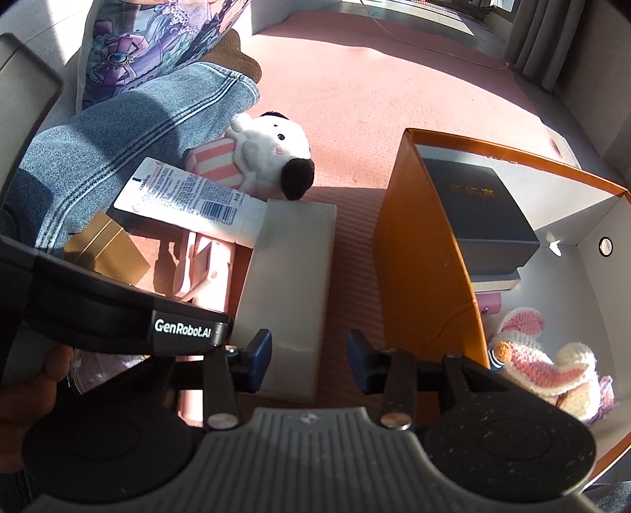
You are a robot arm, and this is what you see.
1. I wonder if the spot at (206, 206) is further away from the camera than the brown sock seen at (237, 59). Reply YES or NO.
NO
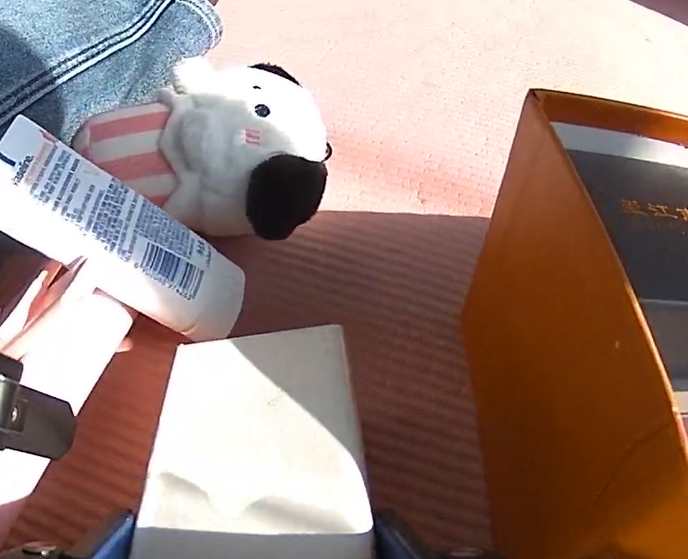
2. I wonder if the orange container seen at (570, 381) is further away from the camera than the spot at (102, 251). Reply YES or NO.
NO
